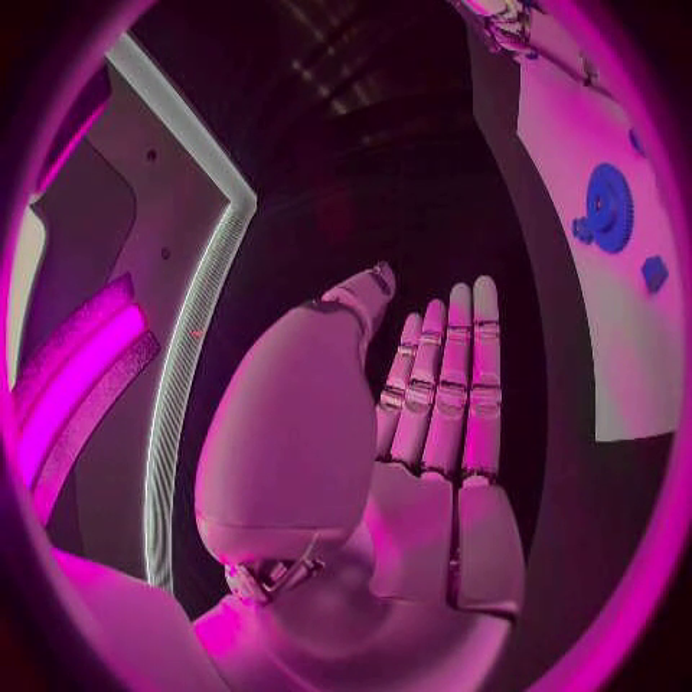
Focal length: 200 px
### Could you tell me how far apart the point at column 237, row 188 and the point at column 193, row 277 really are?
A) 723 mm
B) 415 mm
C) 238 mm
A)

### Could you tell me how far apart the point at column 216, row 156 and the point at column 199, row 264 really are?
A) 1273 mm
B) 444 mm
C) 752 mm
C)

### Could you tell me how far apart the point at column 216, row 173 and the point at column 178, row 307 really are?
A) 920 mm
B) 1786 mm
A)

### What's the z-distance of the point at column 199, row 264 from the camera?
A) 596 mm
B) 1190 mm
B)

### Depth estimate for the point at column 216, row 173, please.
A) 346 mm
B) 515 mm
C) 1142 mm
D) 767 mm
C)

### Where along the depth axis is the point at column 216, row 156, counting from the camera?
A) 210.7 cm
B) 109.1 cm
B)

